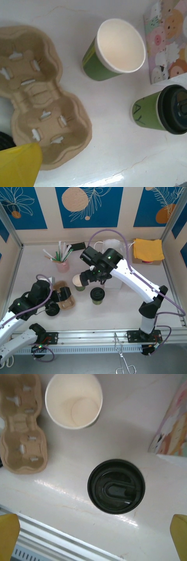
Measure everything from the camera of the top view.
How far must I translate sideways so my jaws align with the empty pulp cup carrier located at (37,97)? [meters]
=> Left 0.113 meters.
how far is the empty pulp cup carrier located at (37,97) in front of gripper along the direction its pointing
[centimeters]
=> Around 12.3 centimeters.
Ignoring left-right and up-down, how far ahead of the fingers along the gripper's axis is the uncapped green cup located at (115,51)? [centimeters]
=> Around 24.3 centimeters.
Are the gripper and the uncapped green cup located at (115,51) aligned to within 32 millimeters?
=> Yes.
